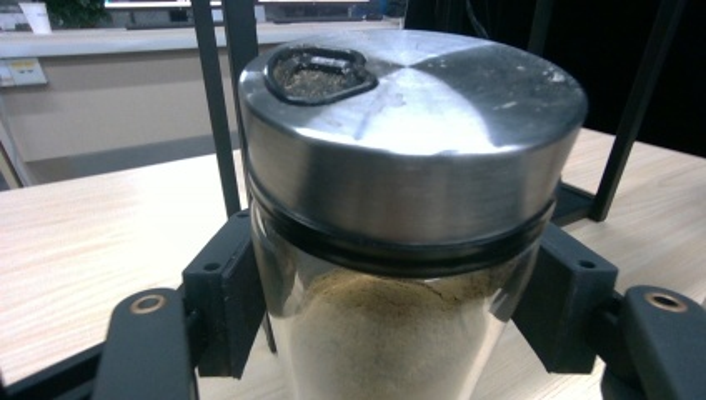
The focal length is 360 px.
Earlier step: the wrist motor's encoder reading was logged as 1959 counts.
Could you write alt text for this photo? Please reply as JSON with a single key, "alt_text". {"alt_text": "Close-up of a robot gripper and a clear shaker jar with a shiny metal lid, above a light wooden table."}
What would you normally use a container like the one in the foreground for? Storing and sprinkling seasoning
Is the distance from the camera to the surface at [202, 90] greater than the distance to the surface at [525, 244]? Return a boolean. True
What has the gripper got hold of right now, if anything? The gripper is holding a clear jar with a metal lid and powder inside.
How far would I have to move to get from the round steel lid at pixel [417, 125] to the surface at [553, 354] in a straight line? Approx. 6.3 cm
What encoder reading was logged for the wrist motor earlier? The wrist motor's encoder reading was logged as 1959 counts.
